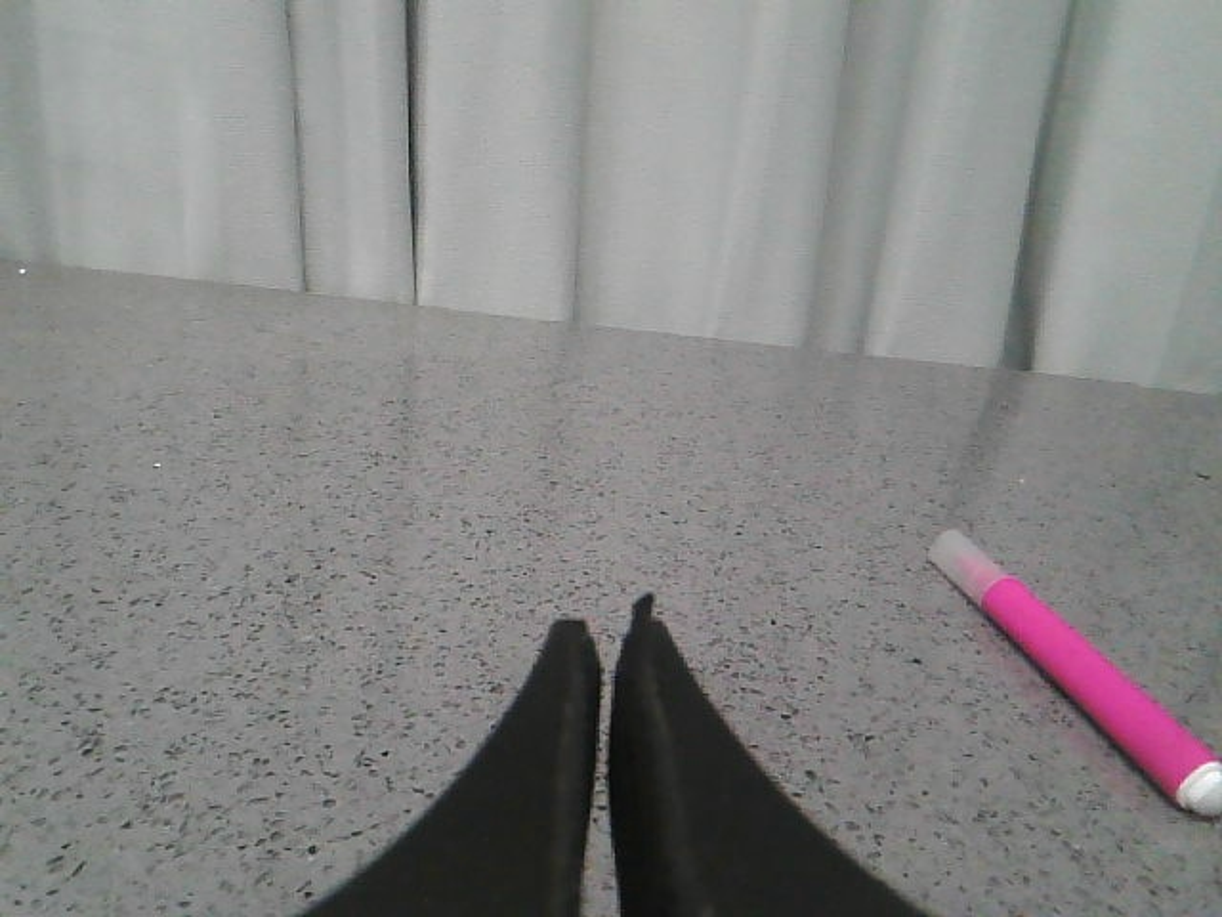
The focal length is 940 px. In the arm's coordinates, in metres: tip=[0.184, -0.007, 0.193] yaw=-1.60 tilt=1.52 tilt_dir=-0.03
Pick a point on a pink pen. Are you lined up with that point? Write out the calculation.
Pink pen: pixel (1152, 736)
Where the gripper would land if lowered straight down: below the image
Error right in the image: about 0.157 m
Error up in the image: about 0.109 m
Image right, in the arm's axes = (cos(yaw), sin(yaw)) = (cos(-1.60), sin(-1.60)) = (-0.029, -1.000)
Image up, in the arm's axes = (-sin(yaw), cos(yaw)) = (1.000, -0.029)
Move = error right * image right + error up * image up = 0.157 * (-0.029, -1.000) + 0.109 * (1.000, -0.029) = (0.104, -0.160) m
Target = tip + move = (0.184, -0.007) + (0.104, -0.160) = (0.288, -0.167) m
Distance to move = sqrt(0.104^2 + (-0.160)^2) = 0.191 m
Lined up (within 0.02 m)? 0.191 >= 0.02, so no
